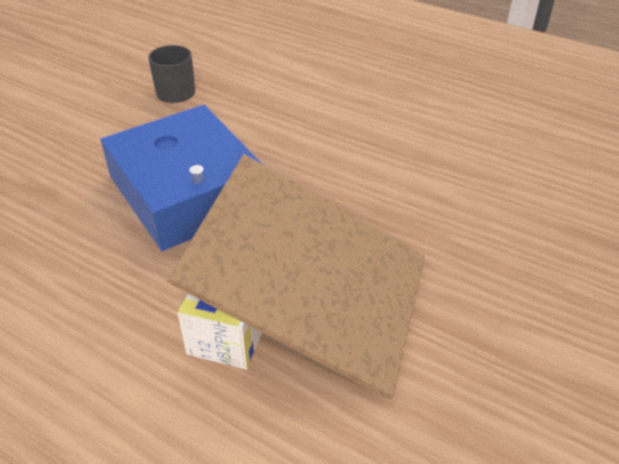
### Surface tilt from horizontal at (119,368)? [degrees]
0

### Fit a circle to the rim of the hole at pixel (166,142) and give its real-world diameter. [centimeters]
1.6

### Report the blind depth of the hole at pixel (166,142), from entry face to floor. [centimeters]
0.3

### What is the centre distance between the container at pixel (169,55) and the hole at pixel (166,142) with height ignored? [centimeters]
12.0

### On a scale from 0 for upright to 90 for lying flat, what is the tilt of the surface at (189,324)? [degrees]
0

